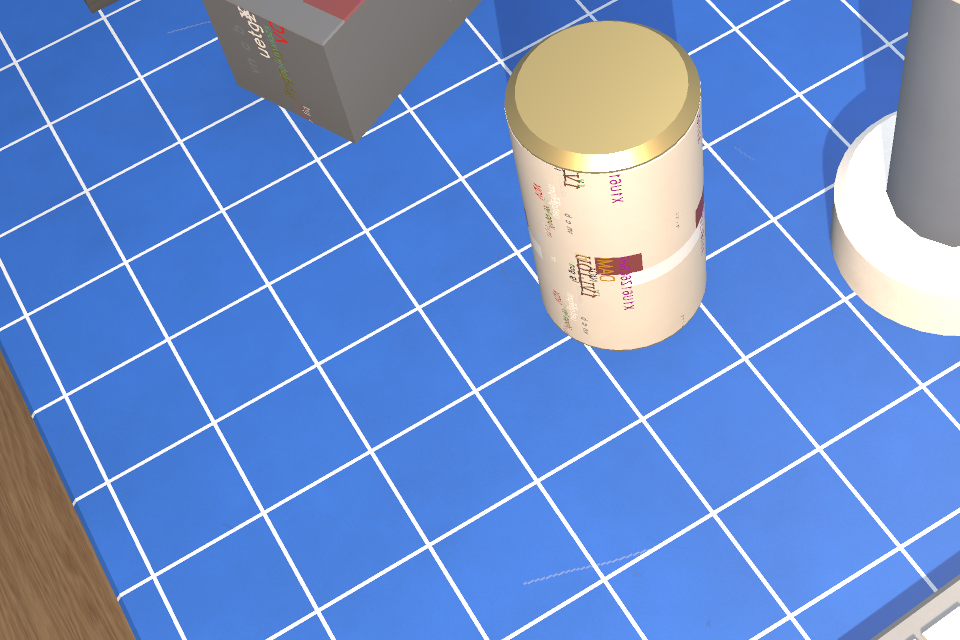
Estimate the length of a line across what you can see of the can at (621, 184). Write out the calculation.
Physical size ≈ 6.4 cm
Edge pixels: (520, 188), (703, 182)
Apparent size = √((703 − 520)² + (188 − 182)²) = 183 px
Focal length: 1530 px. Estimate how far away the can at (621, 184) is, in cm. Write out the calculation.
Distance from the camera = focal length × physical size ÷ apparent size = 1530 × 6.4 ÷ 183 = 53.5 cm
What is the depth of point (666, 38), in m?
0.520
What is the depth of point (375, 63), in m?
0.656
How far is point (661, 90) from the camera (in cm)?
50.7
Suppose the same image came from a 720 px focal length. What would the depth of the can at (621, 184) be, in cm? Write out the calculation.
Distance from the camera = focal length × physical size ÷ apparent size = 720 × 6.4 ÷ 183 = 25.2 cm
